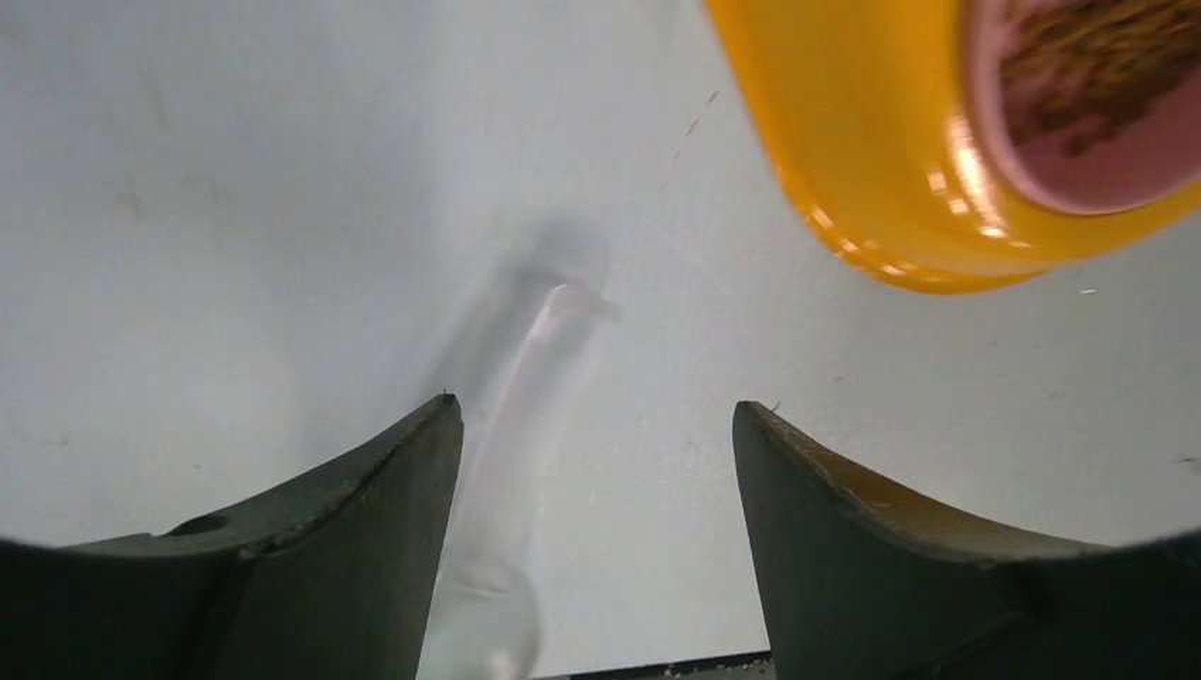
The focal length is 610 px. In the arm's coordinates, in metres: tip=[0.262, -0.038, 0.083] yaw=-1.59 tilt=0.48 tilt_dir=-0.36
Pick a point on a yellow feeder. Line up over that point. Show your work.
Yellow feeder: at (849, 64)
Where the gripper would land: (559, 303)
Offset right in the image ≈ 0.081 m
Offset up in the image ≈ 0.079 m
Image right, in the arm's axes = (cos(yaw), sin(yaw)) = (cos(-1.59), sin(-1.59)) = (-0.019, -1.000)
Image up, in the arm's axes = (-sin(yaw), cos(yaw)) = (1.000, -0.019)
Move = offset right · image right + offset up · image up = 0.081 · (-0.019, -1.000) + 0.079 · (1.000, -0.019) = (0.077, -0.083) m
Goal = tip + move = (0.262, -0.038) + (0.077, -0.083) = (0.339, -0.121) m
Distance to move = √(0.077² + (-0.083)²) = 0.113 m
Lined up before moving (within 0.02 m)? 0.113 ≥ 0.02, so no
